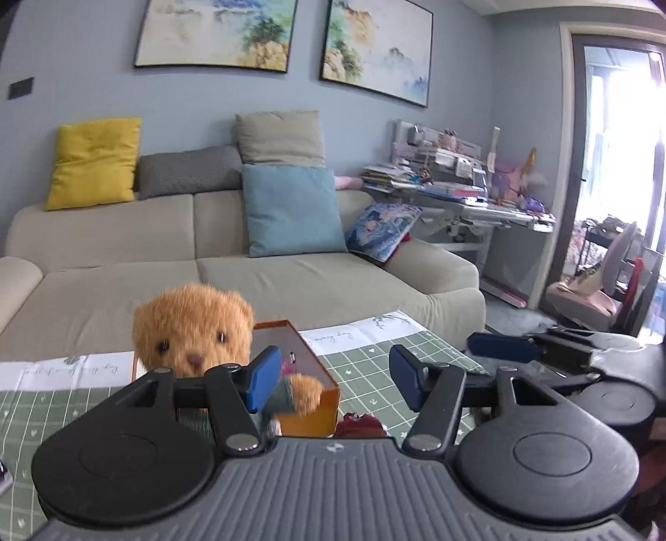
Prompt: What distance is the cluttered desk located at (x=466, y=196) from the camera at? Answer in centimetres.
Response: Approximately 126.1 cm.

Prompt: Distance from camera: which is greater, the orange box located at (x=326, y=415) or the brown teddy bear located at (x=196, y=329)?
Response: The orange box.

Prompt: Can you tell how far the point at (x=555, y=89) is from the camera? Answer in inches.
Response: Approximately 58.5 in.

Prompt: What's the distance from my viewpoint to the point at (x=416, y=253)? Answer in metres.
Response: Approximately 1.269 m.

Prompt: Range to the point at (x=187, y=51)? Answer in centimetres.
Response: Approximately 103.4 cm.

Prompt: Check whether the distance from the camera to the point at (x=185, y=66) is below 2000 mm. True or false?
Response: True.

